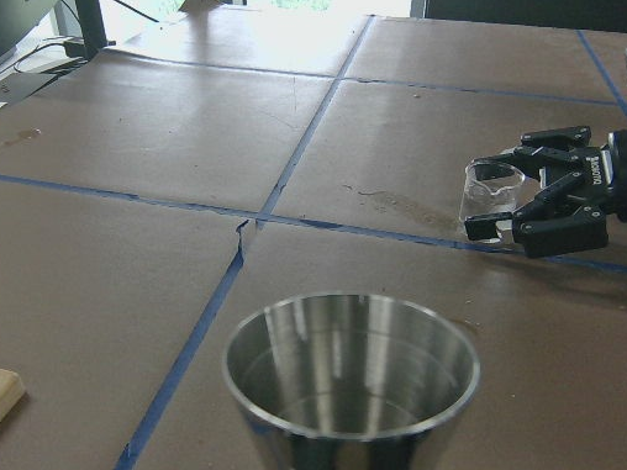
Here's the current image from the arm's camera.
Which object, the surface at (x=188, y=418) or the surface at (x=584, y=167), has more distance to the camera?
The surface at (x=584, y=167).
